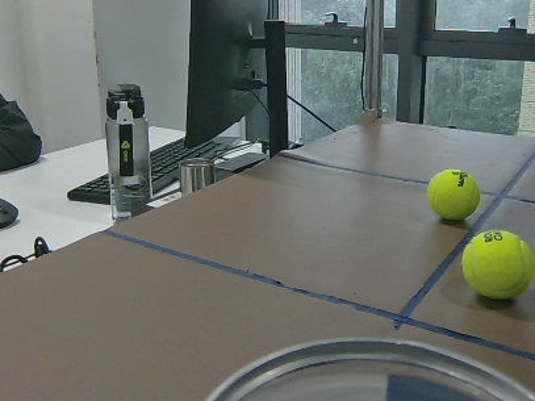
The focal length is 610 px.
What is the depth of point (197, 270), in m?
0.656
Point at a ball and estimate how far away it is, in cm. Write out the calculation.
Position in the image: (497, 262)
Edge pixels: (463, 264), (534, 264)
Size in pixels = 534 − 463 = 71 px
Real size ≈ 6.7 cm
Depth = focal length × real size ÷ size in pixels = 610 × 6.7 ÷ 71 = 57.6 cm
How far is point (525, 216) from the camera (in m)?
0.823
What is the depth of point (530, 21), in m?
2.647
